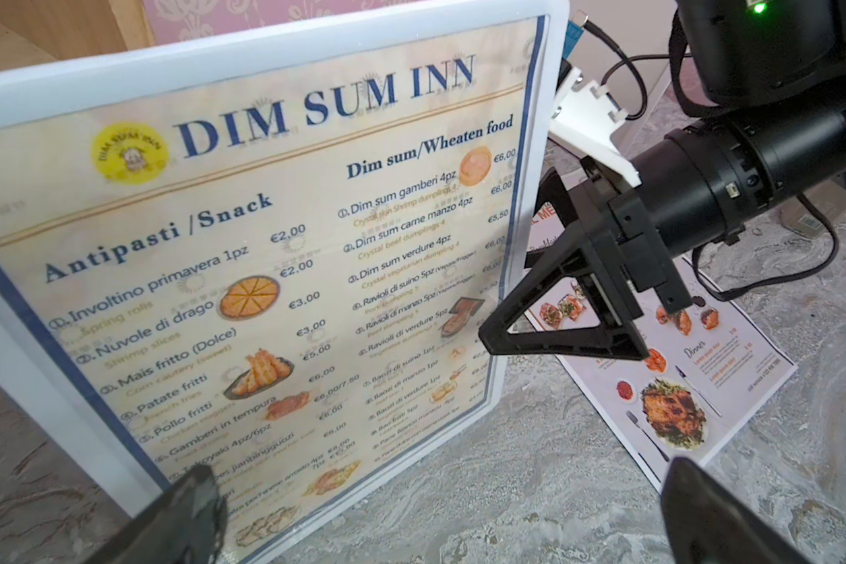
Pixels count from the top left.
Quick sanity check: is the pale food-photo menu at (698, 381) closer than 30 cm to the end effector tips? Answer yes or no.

No.

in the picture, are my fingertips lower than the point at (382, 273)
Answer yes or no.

Yes.

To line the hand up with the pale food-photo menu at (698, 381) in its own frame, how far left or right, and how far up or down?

Right by 24.0 cm / down by 22.7 cm.

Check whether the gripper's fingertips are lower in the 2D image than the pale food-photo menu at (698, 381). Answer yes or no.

Yes.

